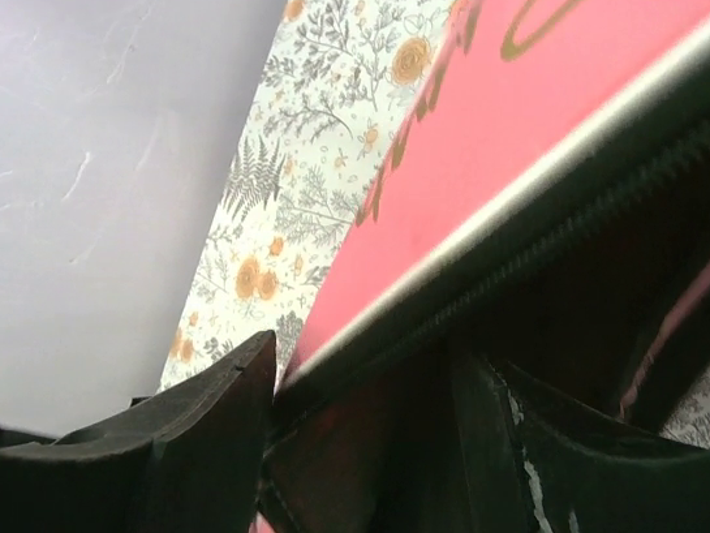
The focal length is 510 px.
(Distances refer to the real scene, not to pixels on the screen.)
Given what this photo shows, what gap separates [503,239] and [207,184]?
1.939ft

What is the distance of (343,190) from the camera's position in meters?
0.444

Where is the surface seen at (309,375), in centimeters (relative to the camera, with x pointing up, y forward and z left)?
(-2.7, 12.4, 1.1)

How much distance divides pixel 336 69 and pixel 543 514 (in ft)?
1.548

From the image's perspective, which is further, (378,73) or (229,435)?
(378,73)

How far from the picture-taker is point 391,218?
0.402 ft

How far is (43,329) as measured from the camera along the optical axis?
1.890 feet

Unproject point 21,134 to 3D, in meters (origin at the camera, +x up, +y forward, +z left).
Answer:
(0.129, 0.510, 0.328)

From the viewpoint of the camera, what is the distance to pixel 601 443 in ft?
0.229

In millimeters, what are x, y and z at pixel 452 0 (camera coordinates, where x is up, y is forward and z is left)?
(202, 390, -75)

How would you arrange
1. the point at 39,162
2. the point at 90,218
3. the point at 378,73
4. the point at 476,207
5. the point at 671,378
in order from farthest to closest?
the point at 90,218
the point at 39,162
the point at 378,73
the point at 671,378
the point at 476,207

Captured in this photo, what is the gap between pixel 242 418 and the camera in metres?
0.109

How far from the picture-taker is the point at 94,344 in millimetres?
615

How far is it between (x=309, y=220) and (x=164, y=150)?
233mm

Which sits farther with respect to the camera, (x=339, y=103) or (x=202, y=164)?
(x=202, y=164)

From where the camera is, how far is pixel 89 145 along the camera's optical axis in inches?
21.55

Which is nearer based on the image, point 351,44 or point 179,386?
point 179,386

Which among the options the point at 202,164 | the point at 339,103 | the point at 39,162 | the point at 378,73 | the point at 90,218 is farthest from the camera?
the point at 202,164

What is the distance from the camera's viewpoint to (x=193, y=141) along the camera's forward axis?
1.995 feet

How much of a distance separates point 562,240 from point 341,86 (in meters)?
0.424

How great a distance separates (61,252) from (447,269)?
1.897ft

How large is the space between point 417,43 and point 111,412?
1.870ft

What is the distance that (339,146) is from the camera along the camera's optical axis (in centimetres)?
45.9
